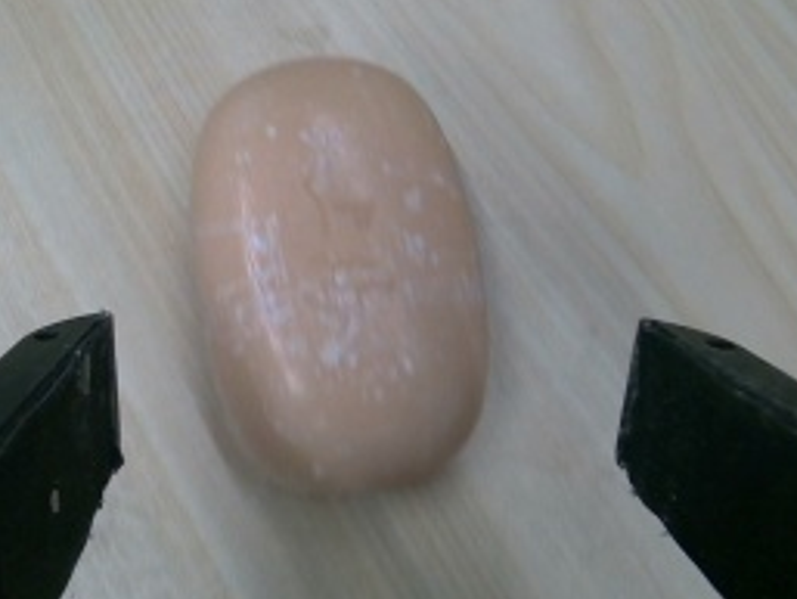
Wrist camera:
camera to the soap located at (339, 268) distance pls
approx. 12.9 centimeters
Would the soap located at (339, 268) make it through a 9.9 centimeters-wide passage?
yes
